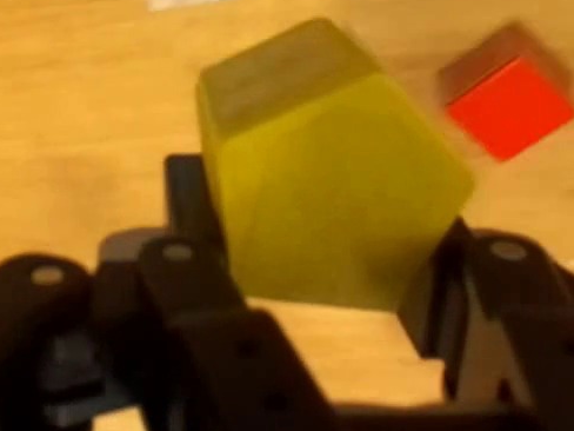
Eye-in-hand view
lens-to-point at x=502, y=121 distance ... 367 mm
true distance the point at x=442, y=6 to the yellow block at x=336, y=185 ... 245 mm
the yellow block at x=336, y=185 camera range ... 139 mm
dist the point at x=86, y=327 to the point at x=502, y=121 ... 280 mm
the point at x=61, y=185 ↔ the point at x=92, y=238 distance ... 37 mm
